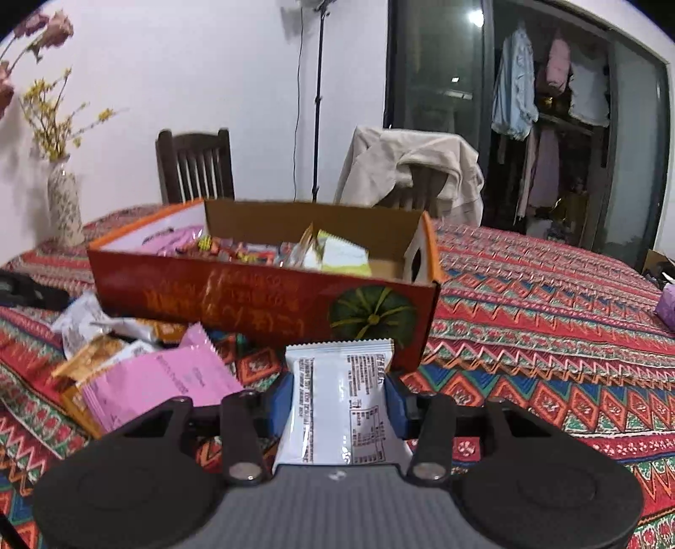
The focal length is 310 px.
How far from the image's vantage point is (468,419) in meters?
0.084

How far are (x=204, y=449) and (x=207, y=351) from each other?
0.208ft

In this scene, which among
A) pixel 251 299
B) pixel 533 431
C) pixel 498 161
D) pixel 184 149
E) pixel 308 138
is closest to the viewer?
pixel 533 431

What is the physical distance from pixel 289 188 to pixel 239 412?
1877mm

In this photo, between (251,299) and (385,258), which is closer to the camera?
(251,299)

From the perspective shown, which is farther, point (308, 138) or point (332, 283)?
point (308, 138)

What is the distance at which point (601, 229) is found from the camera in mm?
1694

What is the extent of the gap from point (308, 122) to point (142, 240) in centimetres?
166.1

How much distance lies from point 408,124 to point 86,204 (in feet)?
6.102

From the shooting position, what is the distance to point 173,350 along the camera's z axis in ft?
0.567

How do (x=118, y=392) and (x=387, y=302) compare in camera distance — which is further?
(x=387, y=302)

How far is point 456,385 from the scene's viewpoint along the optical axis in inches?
8.24

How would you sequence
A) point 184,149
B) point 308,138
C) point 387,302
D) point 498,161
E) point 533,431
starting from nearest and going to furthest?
point 533,431, point 387,302, point 184,149, point 308,138, point 498,161

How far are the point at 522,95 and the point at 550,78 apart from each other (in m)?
0.326

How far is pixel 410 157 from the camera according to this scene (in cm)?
107.9

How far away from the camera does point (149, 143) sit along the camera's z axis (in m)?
0.759

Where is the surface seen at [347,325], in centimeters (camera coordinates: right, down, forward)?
(0.6, 1.4, 21.2)

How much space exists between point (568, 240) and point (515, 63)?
7.498 ft

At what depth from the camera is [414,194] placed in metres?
1.164

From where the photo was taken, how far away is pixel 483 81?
4.826ft

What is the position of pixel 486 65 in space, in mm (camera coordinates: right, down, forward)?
(950, -1543, 1406)

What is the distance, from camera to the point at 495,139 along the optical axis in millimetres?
2473

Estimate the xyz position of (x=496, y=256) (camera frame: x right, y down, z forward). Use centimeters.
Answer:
(26.1, -7.9, 46.8)
